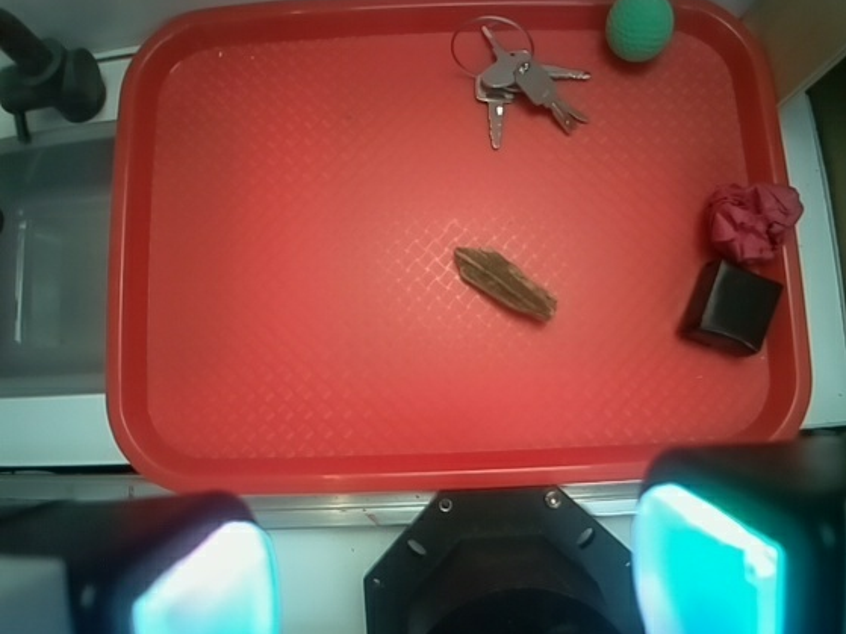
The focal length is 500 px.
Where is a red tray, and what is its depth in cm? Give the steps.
Location: (304, 279)
Edges: (111, 251), (702, 233)
Size in the image = √((702 - 111)² + (251 - 233)²) = 591 px
True size ≈ 35.5 cm
Depth = focal length · true size / size in the image = 500 · 35.5 / 591 = 30.0 cm
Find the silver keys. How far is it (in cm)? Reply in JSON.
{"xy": [515, 82], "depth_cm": 30.3}
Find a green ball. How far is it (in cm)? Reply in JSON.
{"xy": [639, 26], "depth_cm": 29.0}
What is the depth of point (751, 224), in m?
0.28
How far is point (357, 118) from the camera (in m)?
0.31
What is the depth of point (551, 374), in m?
0.30
